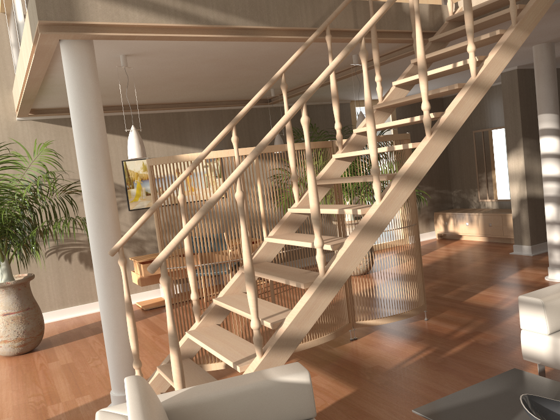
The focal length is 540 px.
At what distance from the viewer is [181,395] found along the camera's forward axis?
2239 mm

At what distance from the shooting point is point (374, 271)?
705cm

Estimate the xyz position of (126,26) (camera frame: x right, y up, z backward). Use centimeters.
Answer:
(-97, 116, -345)

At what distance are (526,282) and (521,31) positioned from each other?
2.98m

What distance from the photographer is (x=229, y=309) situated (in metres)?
3.30

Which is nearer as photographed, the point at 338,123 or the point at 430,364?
the point at 430,364

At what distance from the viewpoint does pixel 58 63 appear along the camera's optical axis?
4.25 meters

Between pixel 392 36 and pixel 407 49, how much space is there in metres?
0.73

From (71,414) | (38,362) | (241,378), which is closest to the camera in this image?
(241,378)

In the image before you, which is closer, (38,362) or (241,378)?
(241,378)

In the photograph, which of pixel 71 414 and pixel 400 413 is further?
pixel 71 414

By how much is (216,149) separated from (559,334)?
527 centimetres

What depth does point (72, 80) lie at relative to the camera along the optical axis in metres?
3.41

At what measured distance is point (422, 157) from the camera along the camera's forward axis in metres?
3.16

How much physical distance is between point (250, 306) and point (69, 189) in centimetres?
394

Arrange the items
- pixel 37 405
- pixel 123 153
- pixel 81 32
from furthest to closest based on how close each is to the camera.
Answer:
pixel 123 153
pixel 37 405
pixel 81 32

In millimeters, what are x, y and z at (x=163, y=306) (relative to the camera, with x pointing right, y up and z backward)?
(-1400, -1163, -6513)

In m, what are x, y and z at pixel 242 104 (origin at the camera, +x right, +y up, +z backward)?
(-0.51, 1.44, -7.44)

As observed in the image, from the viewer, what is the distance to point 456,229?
869 centimetres

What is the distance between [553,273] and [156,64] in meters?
4.41

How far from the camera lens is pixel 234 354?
290cm

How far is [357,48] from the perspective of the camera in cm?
496

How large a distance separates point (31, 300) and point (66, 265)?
130 centimetres
